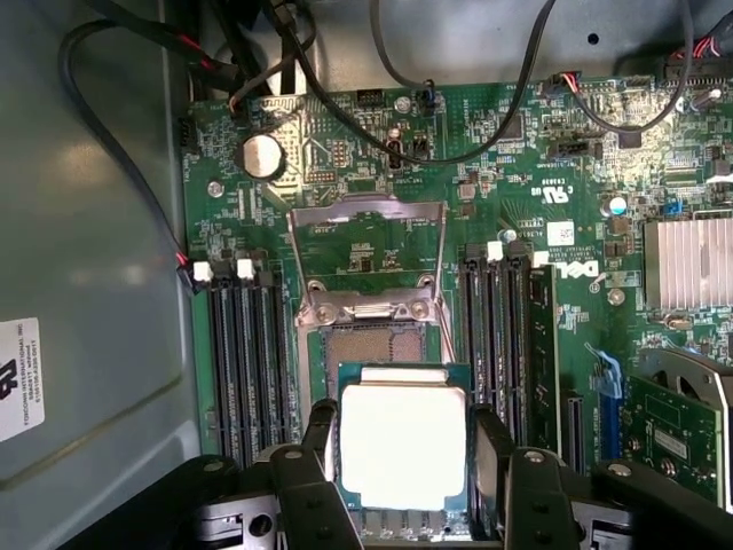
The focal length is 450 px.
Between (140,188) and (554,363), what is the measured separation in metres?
0.189

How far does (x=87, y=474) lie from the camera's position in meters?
0.145

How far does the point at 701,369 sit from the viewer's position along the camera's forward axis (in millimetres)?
164

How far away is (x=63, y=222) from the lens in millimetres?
140

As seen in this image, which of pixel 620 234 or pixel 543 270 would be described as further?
pixel 620 234

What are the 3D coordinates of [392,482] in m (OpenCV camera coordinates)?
(0.008, 0.065, 0.143)

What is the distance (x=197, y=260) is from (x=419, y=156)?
117 millimetres

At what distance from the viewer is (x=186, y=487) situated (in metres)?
0.092

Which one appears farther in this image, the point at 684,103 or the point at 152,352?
the point at 684,103

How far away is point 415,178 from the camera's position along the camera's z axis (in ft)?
0.726

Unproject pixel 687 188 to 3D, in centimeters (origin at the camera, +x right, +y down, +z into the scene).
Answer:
(15.8, -4.5, 21.9)

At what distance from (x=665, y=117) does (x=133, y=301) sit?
25.7 cm

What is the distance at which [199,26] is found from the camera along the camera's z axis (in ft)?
0.774

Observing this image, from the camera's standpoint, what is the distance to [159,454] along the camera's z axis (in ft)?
0.637

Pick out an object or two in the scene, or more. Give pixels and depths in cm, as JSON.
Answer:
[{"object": "motherboard", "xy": [515, 172], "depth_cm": 22.0}, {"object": "bare socket", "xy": [372, 344], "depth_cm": 22.0}, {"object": "cpu", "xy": [402, 447], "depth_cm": 14.3}]

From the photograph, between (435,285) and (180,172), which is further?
(180,172)

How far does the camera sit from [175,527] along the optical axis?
8.2 centimetres

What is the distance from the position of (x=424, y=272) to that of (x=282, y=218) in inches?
2.96
